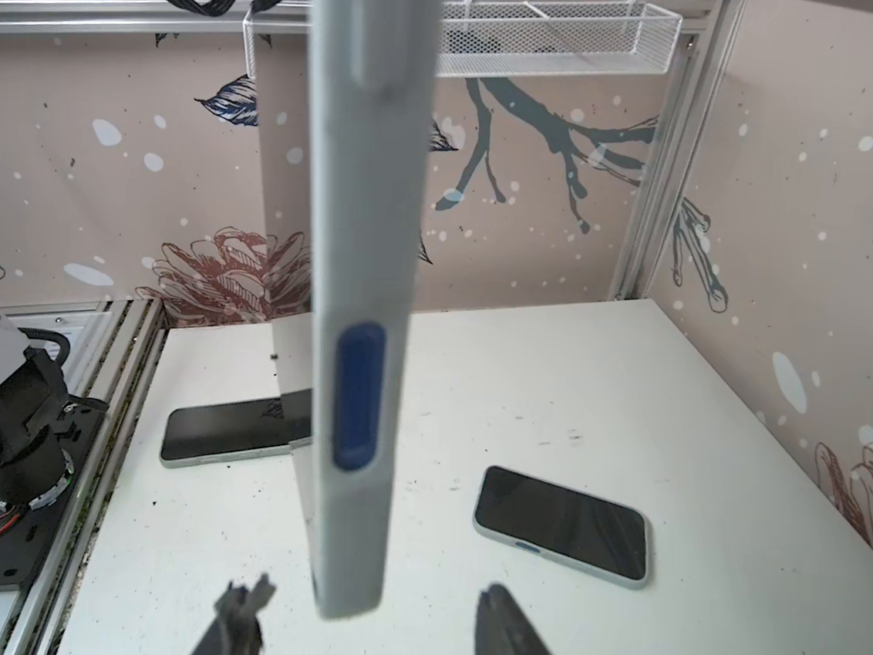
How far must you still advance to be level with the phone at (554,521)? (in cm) 28.2
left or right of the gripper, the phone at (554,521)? right
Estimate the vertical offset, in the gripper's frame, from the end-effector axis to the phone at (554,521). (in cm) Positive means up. -28.8
